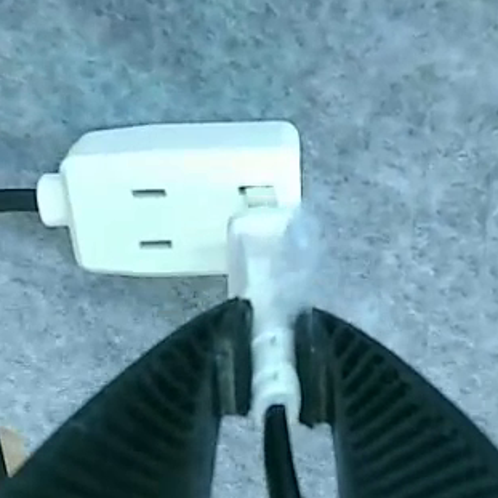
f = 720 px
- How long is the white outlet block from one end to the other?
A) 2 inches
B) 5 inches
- A
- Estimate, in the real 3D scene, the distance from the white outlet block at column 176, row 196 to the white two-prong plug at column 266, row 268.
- 1 inch
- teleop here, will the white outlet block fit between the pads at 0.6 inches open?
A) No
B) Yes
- A
